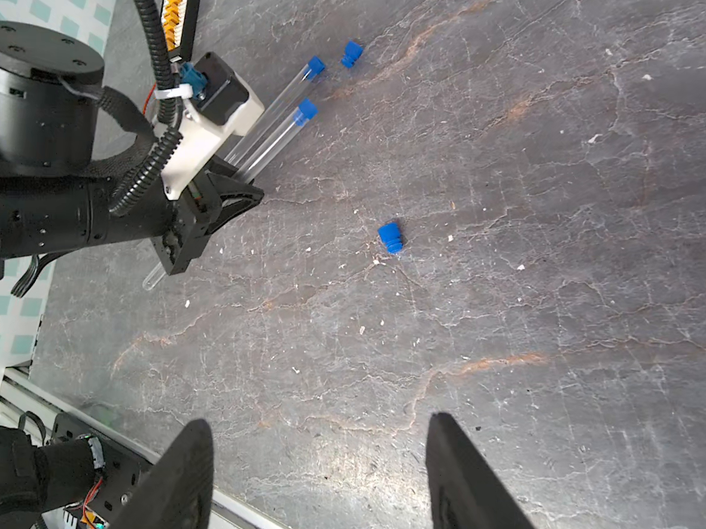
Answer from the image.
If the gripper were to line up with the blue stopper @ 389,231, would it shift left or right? That's right.
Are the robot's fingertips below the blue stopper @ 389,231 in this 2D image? Yep.
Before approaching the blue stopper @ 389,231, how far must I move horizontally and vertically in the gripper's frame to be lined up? Move the gripper 60 millimeters to the right and 68 millimeters down.
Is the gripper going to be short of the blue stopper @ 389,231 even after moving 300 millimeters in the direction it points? nope
